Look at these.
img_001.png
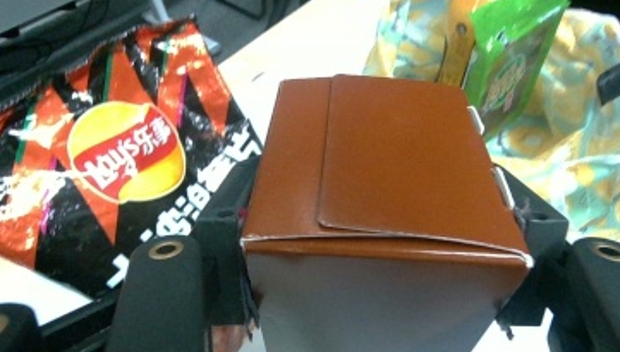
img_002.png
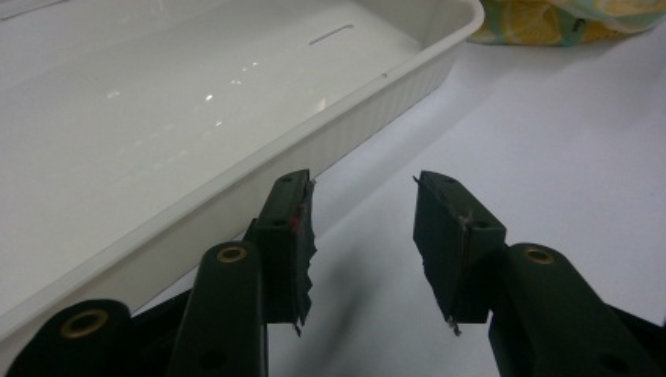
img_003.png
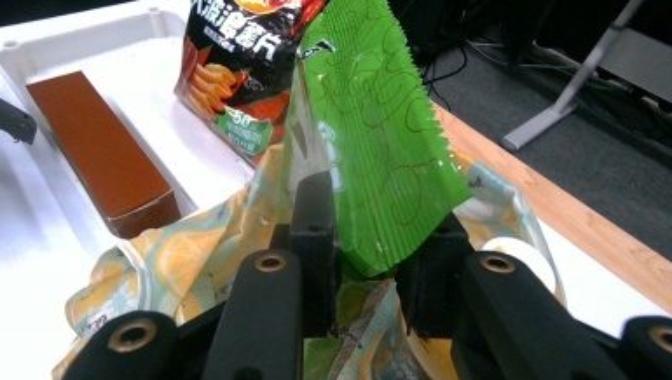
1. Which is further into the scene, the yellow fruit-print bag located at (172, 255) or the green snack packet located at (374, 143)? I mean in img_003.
The more distant is the yellow fruit-print bag.
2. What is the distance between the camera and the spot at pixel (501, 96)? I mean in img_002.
0.188 m or so.
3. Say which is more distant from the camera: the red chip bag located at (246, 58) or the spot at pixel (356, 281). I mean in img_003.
That's the red chip bag located at (246, 58).
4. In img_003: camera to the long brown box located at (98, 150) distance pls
I'd say 0.291 m.
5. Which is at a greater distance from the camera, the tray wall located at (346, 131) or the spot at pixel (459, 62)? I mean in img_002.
Probably the spot at pixel (459, 62).
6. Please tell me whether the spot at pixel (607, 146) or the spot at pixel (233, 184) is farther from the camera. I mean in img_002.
The farther one is the spot at pixel (607, 146).
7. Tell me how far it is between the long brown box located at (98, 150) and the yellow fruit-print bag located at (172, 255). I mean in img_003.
Close to 0.144 m.
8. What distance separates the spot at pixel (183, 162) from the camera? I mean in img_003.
I'd estimate 0.368 m.
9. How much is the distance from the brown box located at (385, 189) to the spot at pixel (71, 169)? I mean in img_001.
roughly 0.160 m
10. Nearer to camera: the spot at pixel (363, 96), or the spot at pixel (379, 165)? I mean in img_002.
That's the spot at pixel (363, 96).
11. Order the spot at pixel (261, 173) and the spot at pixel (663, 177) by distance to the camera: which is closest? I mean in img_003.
It looks like the spot at pixel (261, 173) is nearer.
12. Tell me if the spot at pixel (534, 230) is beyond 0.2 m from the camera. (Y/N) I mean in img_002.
N
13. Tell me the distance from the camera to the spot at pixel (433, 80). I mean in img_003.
The camera is 1.661 m from the spot at pixel (433, 80).
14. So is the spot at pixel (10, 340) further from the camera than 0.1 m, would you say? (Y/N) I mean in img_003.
Y
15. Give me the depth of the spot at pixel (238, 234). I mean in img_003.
Roughly 0.238 m from the viewpoint.
